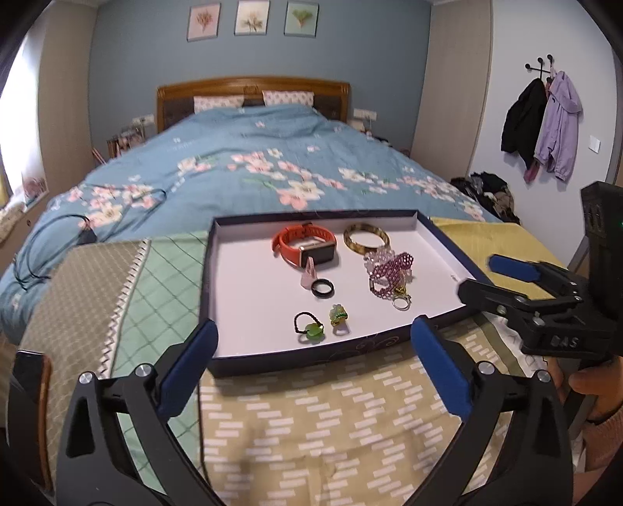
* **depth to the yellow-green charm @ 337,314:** 196 mm
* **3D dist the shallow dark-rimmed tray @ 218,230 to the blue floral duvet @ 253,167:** 419 mm
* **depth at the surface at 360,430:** 129 mm
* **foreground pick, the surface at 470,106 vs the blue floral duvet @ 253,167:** the blue floral duvet @ 253,167
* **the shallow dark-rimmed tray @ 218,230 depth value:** 278 mm
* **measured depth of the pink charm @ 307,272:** 239 mm
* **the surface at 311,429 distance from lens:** 128 mm
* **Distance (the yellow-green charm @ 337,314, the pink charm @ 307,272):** 60 mm
